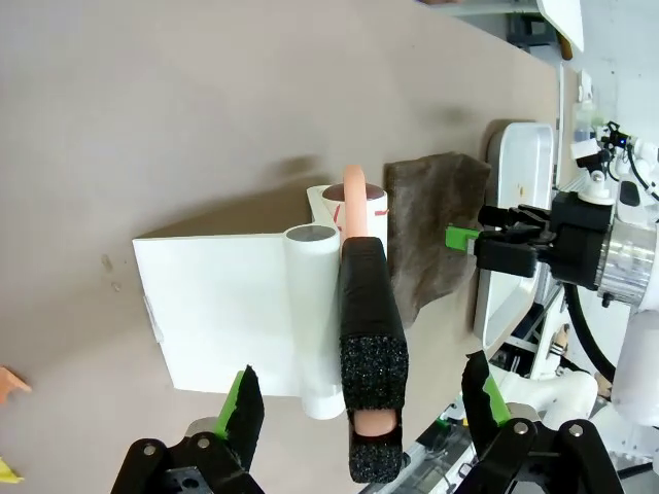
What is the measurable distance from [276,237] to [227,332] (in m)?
0.06

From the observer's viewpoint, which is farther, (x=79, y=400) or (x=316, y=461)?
(x=316, y=461)

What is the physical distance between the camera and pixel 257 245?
0.18m

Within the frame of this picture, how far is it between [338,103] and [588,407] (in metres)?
0.90

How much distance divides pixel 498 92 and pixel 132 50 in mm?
466

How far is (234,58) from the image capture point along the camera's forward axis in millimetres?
196

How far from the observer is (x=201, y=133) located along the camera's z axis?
7.75 inches

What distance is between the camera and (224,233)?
0.735 ft

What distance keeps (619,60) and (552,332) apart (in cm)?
243.0

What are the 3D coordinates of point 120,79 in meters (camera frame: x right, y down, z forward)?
(-0.106, -0.088, 0.155)

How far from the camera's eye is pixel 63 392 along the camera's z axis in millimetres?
167

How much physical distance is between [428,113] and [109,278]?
0.31 m

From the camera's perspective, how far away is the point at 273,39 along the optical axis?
8.28 inches

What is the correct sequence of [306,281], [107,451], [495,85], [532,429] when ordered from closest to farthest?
[532,429], [306,281], [107,451], [495,85]

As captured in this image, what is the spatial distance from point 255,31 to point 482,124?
0.34 metres

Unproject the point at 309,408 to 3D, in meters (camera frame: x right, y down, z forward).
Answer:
(-0.011, 0.087, 0.198)

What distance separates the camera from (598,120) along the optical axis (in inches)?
58.63

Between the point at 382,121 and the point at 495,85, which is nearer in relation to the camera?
the point at 382,121

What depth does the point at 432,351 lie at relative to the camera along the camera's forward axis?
483 mm

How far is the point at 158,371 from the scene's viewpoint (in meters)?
0.21

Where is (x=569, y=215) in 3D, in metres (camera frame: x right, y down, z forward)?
(0.229, -0.035, 0.304)

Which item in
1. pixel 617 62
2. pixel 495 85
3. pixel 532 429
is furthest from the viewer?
pixel 617 62

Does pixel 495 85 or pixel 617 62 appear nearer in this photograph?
pixel 495 85
